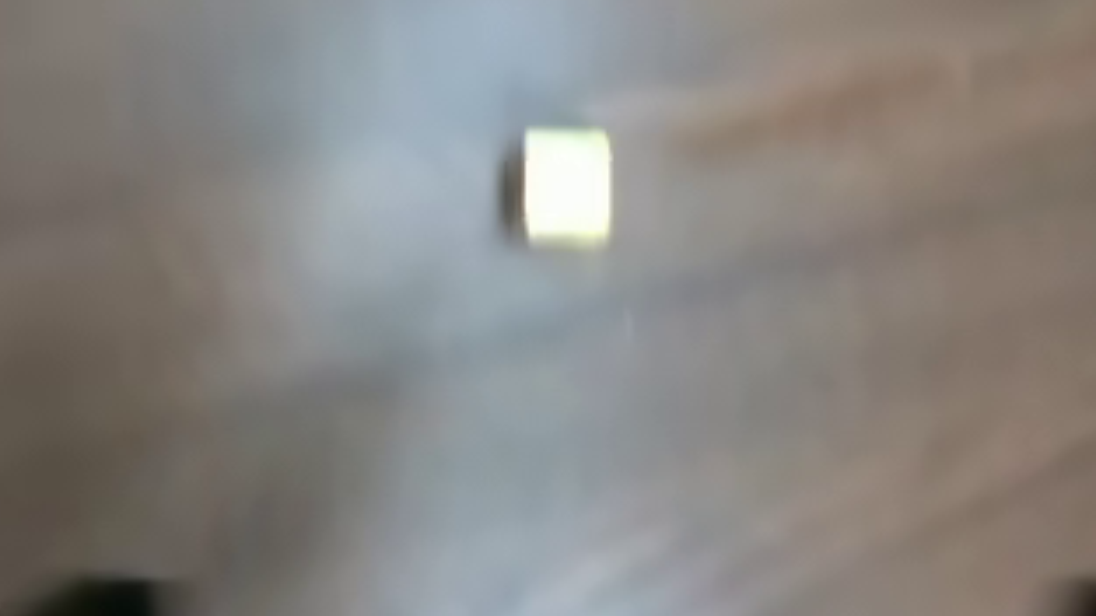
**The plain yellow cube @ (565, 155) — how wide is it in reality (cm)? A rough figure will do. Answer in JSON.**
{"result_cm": 3}

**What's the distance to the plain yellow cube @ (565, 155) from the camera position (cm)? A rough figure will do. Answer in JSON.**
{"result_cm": 39}

